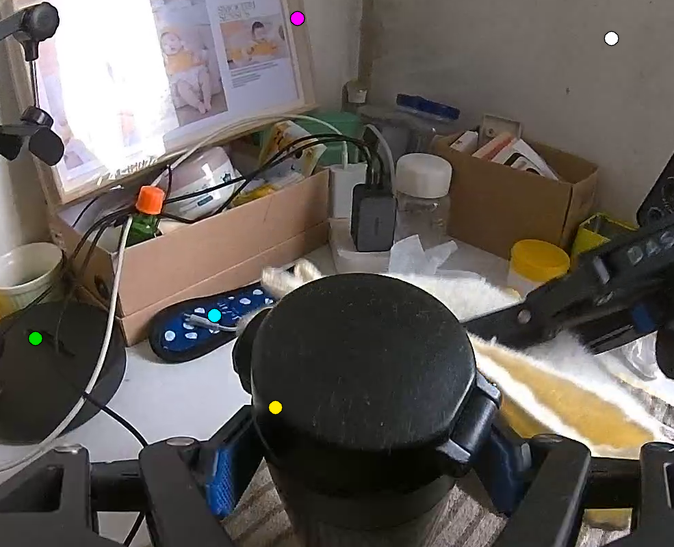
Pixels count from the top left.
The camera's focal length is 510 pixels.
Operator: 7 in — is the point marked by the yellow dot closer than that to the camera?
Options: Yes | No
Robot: Yes
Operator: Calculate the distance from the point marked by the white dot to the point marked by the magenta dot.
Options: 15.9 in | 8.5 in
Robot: 15.9 in
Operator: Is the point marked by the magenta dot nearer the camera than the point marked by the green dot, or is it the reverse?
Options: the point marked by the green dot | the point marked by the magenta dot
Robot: the point marked by the green dot
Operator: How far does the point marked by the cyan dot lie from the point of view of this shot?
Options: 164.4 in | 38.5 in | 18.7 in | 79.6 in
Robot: 18.7 in
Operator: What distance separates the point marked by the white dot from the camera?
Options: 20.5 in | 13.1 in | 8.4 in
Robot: 20.5 in
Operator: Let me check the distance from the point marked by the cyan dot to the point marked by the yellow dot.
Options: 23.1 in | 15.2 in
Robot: 15.2 in
